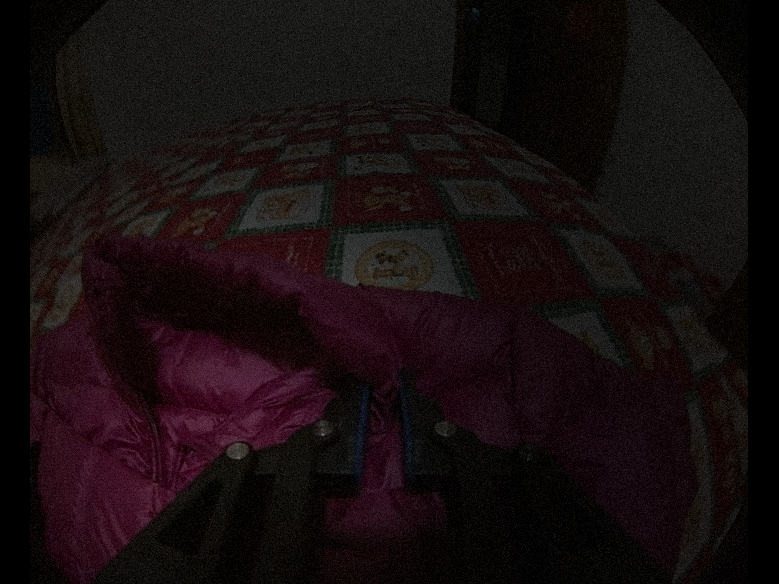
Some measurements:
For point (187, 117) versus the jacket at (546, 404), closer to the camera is the jacket at (546, 404).
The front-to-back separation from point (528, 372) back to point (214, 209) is 141mm.
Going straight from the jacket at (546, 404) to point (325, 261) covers 157mm.
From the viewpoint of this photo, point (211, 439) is 94mm away.
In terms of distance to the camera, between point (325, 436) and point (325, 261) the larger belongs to point (325, 261).
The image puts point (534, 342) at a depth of 108mm.
